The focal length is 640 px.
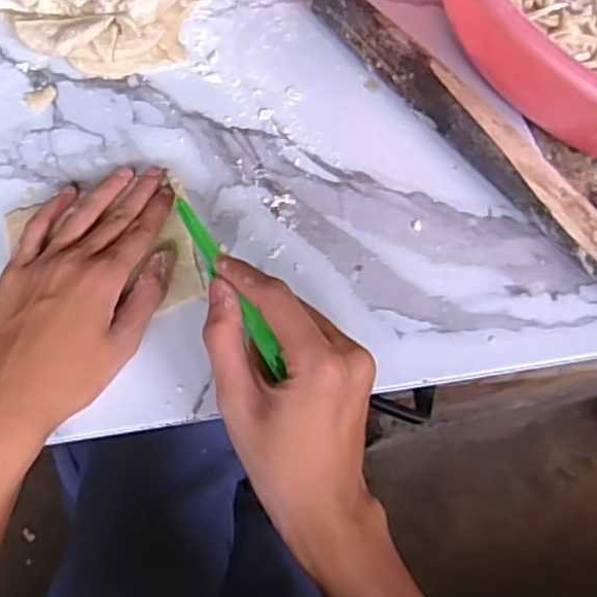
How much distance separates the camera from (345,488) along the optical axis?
34.8 cm

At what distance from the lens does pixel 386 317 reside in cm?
42.0

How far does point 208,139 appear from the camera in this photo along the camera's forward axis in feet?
1.455

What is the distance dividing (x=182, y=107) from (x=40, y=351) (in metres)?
0.211

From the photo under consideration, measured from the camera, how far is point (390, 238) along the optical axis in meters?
0.438

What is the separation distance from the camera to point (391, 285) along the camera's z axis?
427mm

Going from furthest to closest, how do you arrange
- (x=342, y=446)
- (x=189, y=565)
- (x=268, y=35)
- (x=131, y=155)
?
(x=189, y=565)
(x=268, y=35)
(x=131, y=155)
(x=342, y=446)

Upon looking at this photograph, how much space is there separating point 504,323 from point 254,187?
17.7 cm

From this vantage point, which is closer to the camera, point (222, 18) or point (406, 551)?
point (222, 18)

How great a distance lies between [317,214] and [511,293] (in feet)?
0.425

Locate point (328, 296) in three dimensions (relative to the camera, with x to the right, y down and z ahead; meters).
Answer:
(0.017, -0.004, 0.417)

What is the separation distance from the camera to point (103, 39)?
430 millimetres

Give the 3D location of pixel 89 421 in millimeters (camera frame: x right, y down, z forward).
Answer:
(-118, 67, 365)

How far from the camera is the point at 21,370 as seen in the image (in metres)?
0.327

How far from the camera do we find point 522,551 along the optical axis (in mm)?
1281

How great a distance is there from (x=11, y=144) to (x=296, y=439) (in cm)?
27.4

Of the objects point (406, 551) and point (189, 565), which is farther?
point (406, 551)

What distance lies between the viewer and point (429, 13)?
0.522 m

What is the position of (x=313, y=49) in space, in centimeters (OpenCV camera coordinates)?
(1.3, -19.6, 48.9)

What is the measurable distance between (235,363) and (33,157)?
0.211 metres

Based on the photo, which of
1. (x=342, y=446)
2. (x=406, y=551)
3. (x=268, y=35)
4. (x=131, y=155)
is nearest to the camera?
(x=342, y=446)

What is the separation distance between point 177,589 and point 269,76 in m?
0.400
